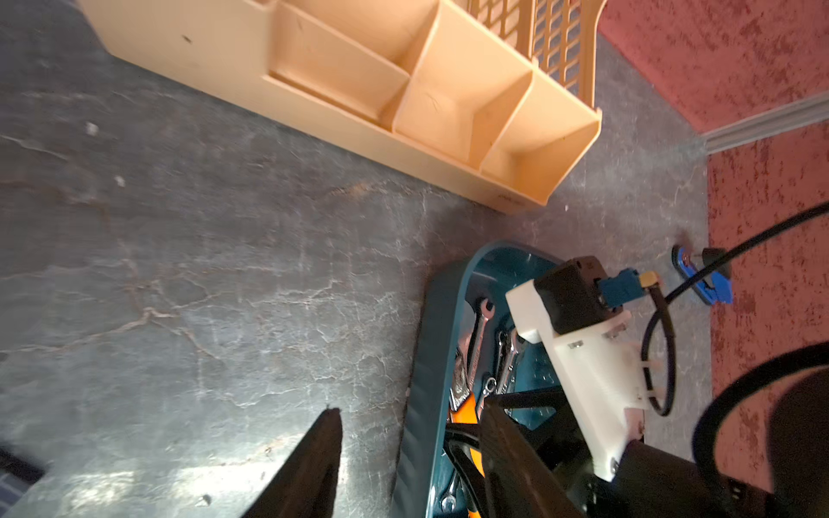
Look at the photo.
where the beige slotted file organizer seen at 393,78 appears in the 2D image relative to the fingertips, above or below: Above
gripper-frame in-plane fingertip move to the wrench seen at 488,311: Right: 7.5 centimetres, down: 8.4 centimetres
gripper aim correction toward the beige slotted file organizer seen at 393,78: Left: 1.2 centimetres, up: 10.0 centimetres
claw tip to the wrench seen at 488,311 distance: 20.2 centimetres
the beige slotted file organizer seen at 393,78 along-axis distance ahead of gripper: 15.4 centimetres
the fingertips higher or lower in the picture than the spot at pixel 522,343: Lower
